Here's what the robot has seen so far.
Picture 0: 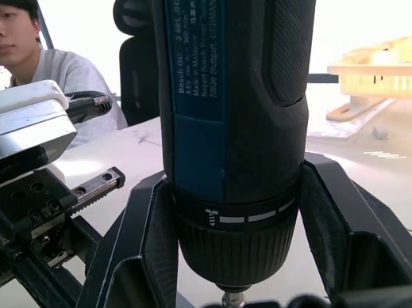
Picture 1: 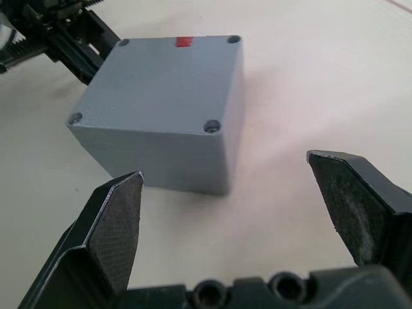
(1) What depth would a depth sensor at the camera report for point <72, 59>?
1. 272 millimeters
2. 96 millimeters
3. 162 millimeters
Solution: 3
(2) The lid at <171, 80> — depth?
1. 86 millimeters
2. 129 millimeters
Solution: 2
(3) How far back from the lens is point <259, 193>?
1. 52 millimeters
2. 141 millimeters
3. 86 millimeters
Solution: 2
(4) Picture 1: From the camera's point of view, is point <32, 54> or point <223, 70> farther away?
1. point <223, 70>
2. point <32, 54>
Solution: 2
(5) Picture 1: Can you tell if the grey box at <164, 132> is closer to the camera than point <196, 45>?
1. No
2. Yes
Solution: 2
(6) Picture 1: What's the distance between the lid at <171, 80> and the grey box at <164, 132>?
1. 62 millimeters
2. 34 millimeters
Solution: 2
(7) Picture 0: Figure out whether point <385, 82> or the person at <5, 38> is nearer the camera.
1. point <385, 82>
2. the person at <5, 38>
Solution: 1
